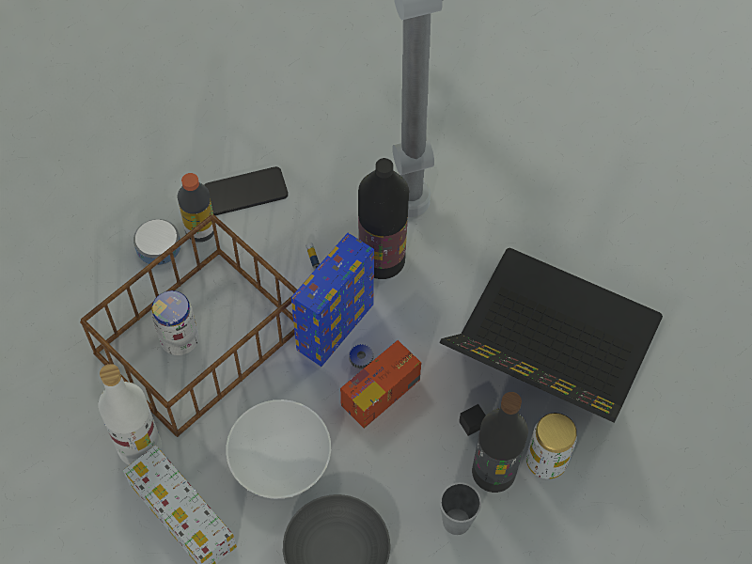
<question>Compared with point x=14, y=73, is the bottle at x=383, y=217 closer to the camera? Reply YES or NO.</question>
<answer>YES</answer>
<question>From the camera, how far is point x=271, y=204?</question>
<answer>2.46 meters</answer>
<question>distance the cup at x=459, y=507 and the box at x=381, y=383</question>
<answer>0.25 meters</answer>
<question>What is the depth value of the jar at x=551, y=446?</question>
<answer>2.08 meters</answer>
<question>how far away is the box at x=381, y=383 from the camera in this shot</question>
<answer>2.19 meters</answer>
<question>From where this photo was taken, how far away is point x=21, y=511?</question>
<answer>2.15 meters</answer>
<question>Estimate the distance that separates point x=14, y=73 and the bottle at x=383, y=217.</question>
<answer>0.92 meters</answer>
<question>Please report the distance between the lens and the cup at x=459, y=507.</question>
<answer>2.15 meters</answer>
